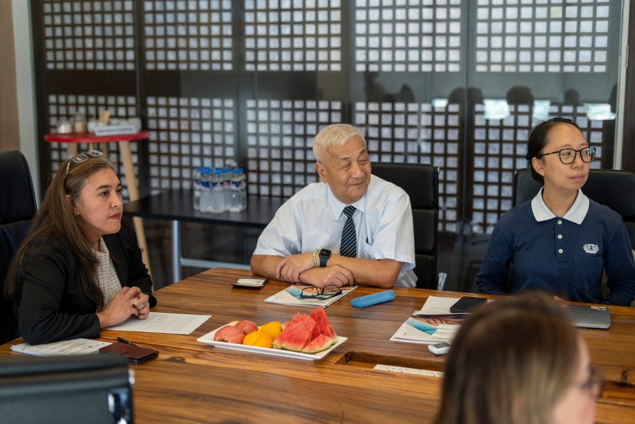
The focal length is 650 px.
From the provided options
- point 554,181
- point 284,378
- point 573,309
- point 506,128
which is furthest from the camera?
point 506,128

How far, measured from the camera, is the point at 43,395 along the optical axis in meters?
0.65

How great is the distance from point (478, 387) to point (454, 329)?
1129mm

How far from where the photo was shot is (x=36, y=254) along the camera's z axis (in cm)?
192

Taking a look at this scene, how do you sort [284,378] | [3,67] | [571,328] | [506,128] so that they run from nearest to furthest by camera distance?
[571,328] < [284,378] < [506,128] < [3,67]

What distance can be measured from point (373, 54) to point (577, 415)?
11.7 feet

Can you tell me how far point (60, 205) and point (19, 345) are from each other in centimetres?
48

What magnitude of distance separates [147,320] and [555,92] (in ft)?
9.28

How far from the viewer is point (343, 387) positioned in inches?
57.3

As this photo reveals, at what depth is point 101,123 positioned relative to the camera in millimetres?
4391

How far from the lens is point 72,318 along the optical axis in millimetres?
1796

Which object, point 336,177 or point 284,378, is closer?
point 284,378

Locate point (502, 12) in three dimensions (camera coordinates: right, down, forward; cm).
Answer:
(108, -116, 377)

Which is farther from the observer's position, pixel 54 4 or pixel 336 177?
pixel 54 4

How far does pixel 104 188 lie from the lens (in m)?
2.13

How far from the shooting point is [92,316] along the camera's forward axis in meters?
1.82

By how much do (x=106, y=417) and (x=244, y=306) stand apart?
1.41 meters

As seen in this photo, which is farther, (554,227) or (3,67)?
(3,67)

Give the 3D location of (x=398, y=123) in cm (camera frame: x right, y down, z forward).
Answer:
(51, -55, 409)

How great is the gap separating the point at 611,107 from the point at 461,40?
3.09 ft

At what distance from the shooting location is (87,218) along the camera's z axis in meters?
2.10

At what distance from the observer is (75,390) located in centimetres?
66

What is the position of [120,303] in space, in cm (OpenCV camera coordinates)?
(-58, 27, 192)
